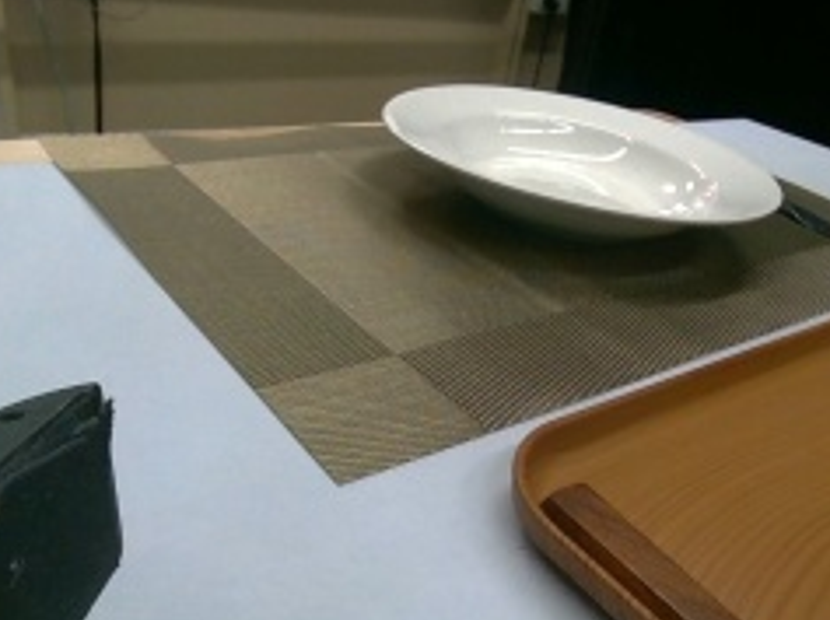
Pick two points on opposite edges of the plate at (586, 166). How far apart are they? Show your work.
Actual size ≈ 19.7 cm
Opposite edges: (390, 129), (775, 206)
Size in pixels = √((775 - 390)² + (206 - 129)²) = 393 px
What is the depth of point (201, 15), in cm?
147.3
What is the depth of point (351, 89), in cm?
174.6
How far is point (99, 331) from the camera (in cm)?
25.8
